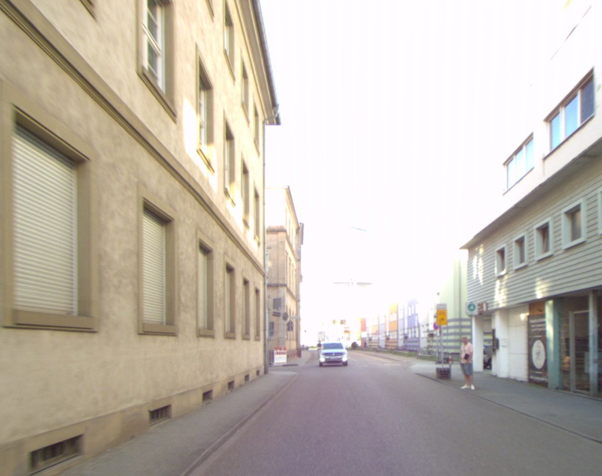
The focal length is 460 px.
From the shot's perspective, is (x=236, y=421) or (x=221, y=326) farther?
(x=221, y=326)

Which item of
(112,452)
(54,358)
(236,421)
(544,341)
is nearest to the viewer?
(54,358)

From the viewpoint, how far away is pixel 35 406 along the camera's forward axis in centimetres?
493

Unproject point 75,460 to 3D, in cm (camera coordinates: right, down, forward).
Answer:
(-279, 277, 547)

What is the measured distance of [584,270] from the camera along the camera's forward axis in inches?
468

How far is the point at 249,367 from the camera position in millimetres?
16921

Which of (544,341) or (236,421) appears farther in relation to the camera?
(544,341)

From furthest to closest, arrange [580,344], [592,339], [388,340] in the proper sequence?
[388,340] → [580,344] → [592,339]

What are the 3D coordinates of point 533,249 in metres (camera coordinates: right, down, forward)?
(8.04, 0.44, 15.33)

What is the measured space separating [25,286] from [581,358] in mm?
13610

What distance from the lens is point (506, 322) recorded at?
1853 centimetres

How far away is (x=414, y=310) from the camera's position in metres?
52.4

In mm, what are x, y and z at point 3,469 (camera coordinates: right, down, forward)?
(-2880, 2247, 4319)

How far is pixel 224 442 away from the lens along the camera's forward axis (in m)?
7.06

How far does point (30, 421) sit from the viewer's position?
15.8 feet

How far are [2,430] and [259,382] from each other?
43.4 feet

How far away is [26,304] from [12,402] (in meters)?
1.17

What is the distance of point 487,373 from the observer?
67.0ft

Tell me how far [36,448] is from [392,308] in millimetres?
67193

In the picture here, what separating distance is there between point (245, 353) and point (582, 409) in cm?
1085

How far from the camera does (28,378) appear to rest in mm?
4891

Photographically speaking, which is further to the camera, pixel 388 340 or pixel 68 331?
pixel 388 340

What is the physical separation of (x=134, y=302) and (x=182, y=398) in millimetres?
2722
